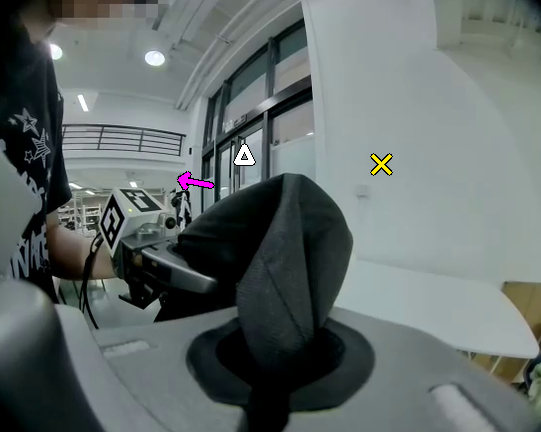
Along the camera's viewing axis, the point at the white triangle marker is 8.3 feet out.
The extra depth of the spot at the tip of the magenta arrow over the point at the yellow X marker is 13.1 feet.
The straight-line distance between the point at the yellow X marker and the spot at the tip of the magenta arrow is 18.7 feet.
